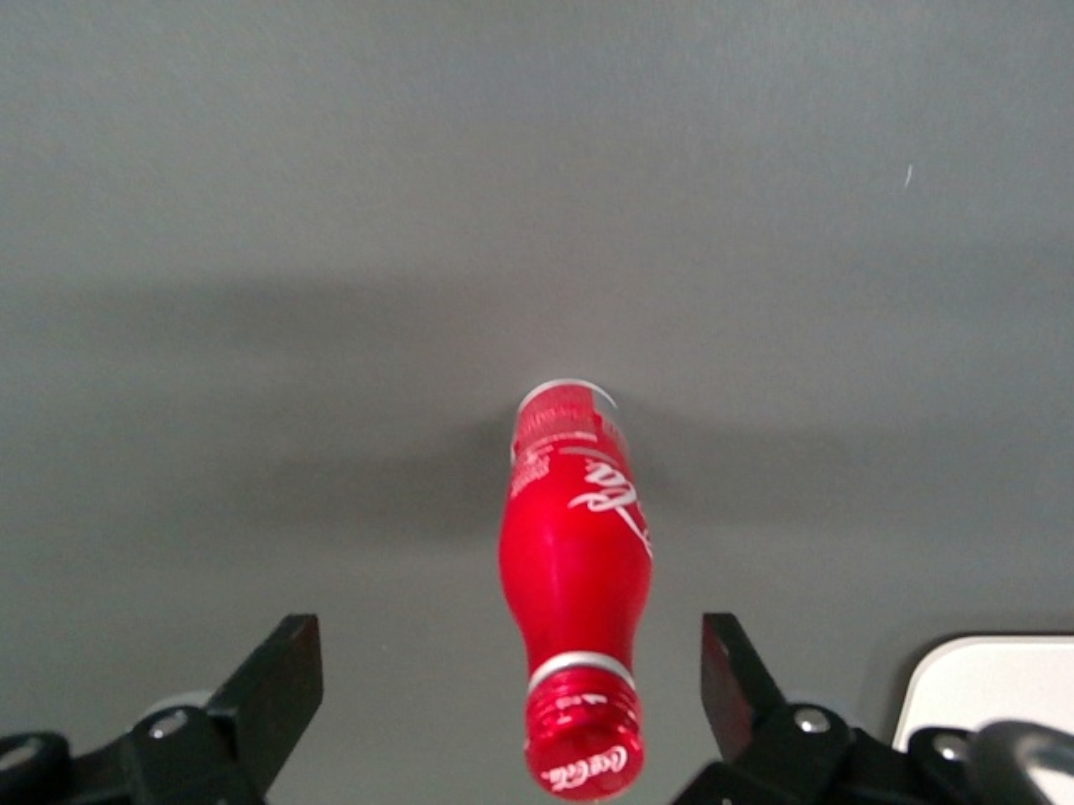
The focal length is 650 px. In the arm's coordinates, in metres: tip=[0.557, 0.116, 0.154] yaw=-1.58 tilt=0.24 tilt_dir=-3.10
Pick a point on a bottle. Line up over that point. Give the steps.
Bottle: pixel (576, 554)
Spot straight below the gripper: (509, 540)
Error right in the picture: about 0.019 m
Error up in the picture: about 0.004 m
Picture right, in the arm's axes = (cos(yaw), sin(yaw)) = (cos(-1.58), sin(-1.58)) = (-0.009, -1.000)
Picture up, in the arm's axes = (-sin(yaw), cos(yaw)) = (1.000, -0.009)
Move = error right * picture right + error up * picture up = 0.019 * (-0.009, -1.000) + 0.004 * (1.000, -0.009) = (0.004, -0.019) m
Goal = tip + move = (0.557, 0.116) + (0.004, -0.019) = (0.561, 0.097) m
Distance to move = sqrt(0.004^2 + (-0.019)^2) = 0.019 m
Lined up before the move (within 0.02 m)? 0.019 < 0.02, so yes
